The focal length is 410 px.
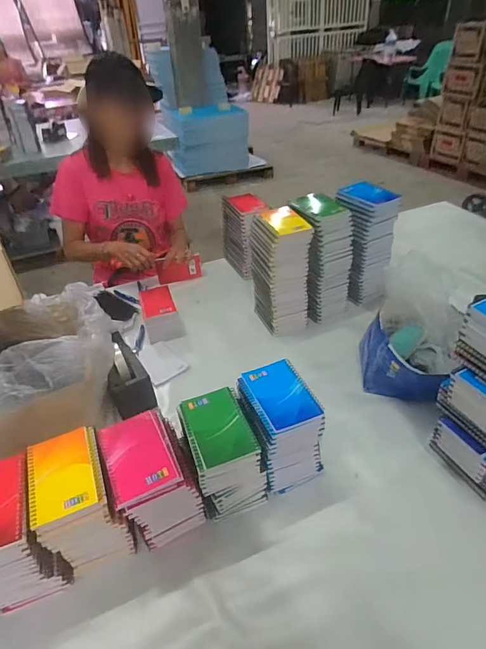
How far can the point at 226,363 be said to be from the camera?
0.952 m

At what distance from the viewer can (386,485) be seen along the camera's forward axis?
2.385 feet

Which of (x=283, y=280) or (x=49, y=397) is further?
(x=283, y=280)

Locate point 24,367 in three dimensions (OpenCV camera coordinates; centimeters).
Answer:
(-35.7, 7.0, 67.2)

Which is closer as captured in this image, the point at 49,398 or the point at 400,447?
the point at 49,398

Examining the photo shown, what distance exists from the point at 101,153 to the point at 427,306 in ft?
3.574

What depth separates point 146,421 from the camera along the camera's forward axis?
620 mm

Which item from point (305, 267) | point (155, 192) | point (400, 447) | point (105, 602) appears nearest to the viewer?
point (105, 602)

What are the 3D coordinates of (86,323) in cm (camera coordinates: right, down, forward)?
(-32.0, -0.2, 84.2)

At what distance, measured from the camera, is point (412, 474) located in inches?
29.10

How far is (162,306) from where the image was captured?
1.065 m

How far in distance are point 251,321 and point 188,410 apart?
479 millimetres

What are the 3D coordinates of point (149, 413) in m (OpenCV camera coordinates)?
(-0.145, 0.137, 0.637)

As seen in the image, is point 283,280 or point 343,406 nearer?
point 343,406

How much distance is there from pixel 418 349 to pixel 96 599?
73.5 cm

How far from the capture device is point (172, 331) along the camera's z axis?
3.445 ft

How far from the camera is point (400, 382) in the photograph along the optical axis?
798 millimetres

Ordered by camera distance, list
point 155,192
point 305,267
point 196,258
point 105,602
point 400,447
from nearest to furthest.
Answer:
point 105,602, point 400,447, point 305,267, point 196,258, point 155,192

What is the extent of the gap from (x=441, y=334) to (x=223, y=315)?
1.765ft

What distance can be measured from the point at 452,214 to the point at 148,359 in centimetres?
125.7

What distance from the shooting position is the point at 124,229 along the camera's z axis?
1.444 m

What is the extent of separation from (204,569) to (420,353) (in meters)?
0.587

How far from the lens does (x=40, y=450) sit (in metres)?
0.596
